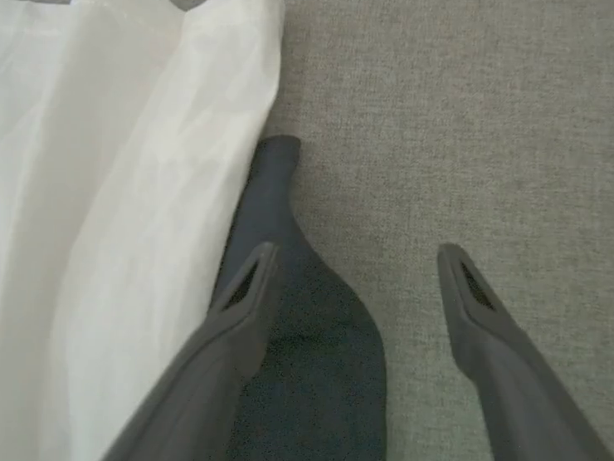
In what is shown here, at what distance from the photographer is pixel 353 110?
161 mm

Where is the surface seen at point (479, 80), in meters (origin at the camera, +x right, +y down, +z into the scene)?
(0.069, -0.060, 0.154)

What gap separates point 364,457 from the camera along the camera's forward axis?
0.430 feet

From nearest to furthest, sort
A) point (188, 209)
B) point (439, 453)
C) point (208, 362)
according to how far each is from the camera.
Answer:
point (208, 362), point (439, 453), point (188, 209)

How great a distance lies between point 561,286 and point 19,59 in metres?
0.250

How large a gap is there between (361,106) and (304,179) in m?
0.038

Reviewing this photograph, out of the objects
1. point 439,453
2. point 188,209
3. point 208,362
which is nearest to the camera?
point 208,362

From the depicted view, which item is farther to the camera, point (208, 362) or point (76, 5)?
point (76, 5)

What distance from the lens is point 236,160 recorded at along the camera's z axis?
151 millimetres

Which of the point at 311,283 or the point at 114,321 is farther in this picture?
the point at 114,321

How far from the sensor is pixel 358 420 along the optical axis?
13.3 centimetres

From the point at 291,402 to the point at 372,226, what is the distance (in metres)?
0.064

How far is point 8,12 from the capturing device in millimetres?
210

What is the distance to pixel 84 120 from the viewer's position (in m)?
0.170

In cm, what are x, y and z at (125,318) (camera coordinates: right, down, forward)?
(-6.3, 3.1, 15.4)

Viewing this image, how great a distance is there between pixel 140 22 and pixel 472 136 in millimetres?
145

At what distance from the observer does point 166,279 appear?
15.1cm

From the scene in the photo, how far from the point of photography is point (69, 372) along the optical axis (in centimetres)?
15.5

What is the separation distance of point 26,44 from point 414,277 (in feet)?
0.679

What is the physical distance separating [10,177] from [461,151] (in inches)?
7.27

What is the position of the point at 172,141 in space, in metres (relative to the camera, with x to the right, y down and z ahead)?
(-0.052, -0.035, 0.166)

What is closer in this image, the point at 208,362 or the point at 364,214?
the point at 208,362

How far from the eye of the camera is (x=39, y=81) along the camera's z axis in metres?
0.193
